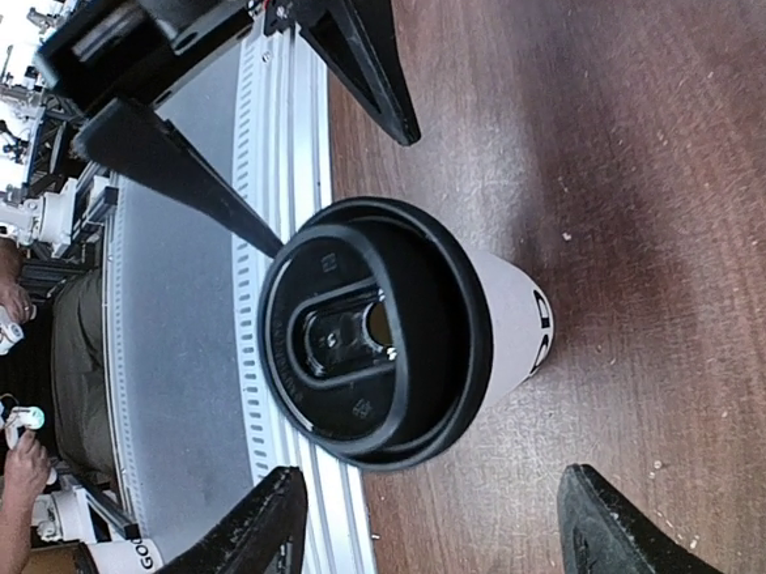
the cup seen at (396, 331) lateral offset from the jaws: left 0.009 meters
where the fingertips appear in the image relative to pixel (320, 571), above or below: above
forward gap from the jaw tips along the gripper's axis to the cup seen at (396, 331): 0.031 meters
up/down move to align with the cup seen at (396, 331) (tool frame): up 0.025 meters
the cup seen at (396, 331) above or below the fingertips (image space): above
